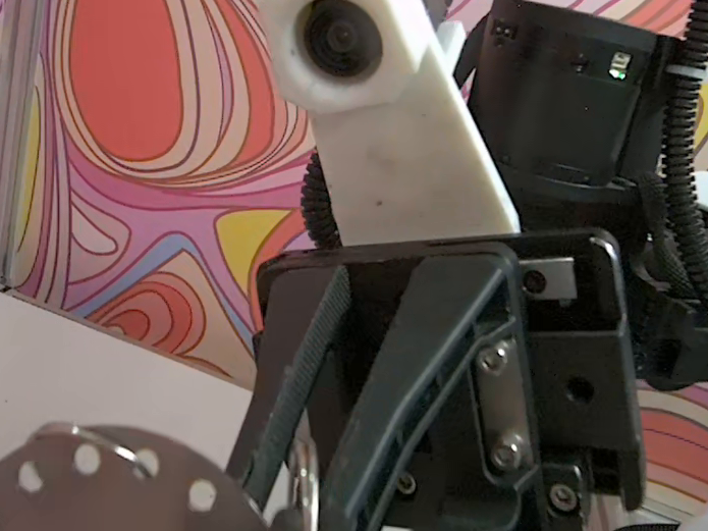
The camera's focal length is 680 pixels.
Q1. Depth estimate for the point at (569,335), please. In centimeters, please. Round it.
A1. Its depth is about 18 cm.

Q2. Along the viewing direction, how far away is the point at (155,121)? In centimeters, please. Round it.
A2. That's 79 cm.

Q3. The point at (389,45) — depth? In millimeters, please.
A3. It's roughly 152 mm from the lens.

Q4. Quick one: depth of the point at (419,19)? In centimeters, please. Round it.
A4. The camera is 15 cm from the point at (419,19).

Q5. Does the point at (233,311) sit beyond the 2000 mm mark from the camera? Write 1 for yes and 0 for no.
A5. 0

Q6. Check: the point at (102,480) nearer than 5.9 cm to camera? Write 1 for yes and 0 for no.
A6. 0

